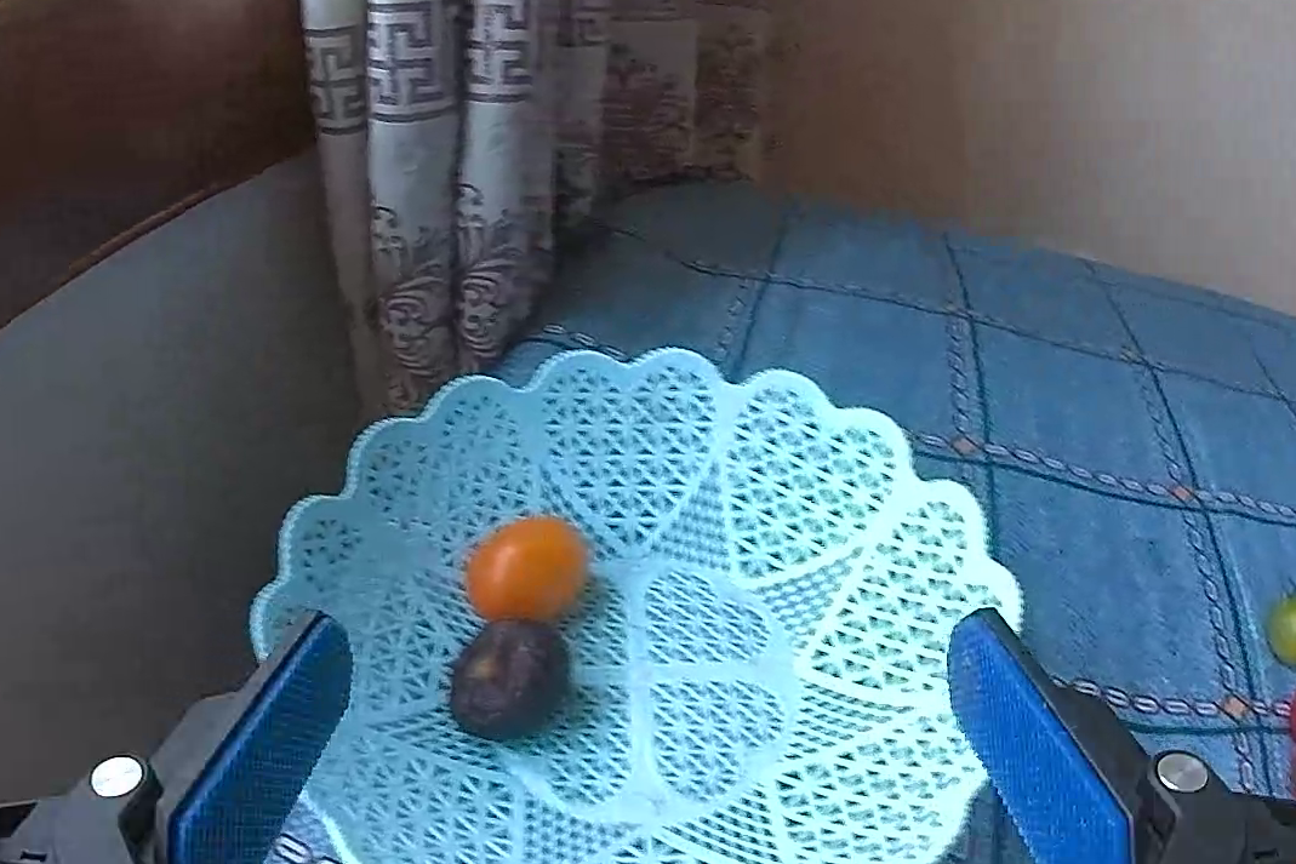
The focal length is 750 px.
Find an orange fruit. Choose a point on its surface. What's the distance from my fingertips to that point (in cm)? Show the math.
Where the fingertips would meet: at (644, 607), depth ≈ 13.1 cm
Orange fruit: at (526, 570), depth ≈ 23.1 cm
Ahead = object depth - fingertip depth = 23.1 - 13.1 = 10.0 cm
Right of the fingertips ≈ -3.8 cm
Down from the fingertips ≈ 1.5 cm
Distance = sqrt(ahead^2 + right^2 + down^2) = sqrt(10.0^2 + (-3.8)^2 + 1.5^2) = 10.8 cm
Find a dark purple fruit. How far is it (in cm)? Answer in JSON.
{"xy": [513, 674], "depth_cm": 20.6}
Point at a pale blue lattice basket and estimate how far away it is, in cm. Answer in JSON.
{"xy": [755, 761], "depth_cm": 21.1}
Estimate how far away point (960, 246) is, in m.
0.52
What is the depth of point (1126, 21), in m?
0.84
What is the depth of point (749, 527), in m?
0.28
